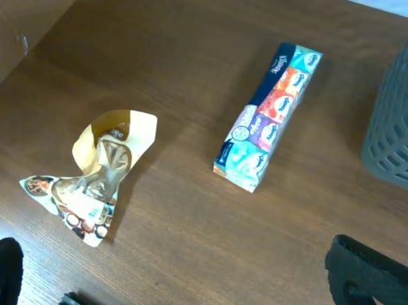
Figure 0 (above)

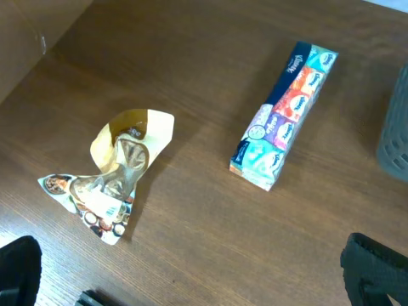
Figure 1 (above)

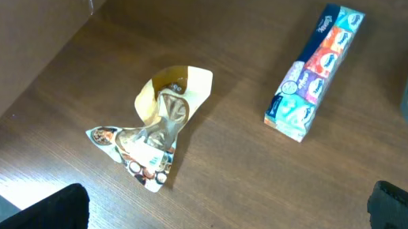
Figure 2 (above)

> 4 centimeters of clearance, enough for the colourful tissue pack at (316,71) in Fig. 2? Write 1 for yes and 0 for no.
0
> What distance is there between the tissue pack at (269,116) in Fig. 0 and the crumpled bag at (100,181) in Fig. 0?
27.6 centimeters.
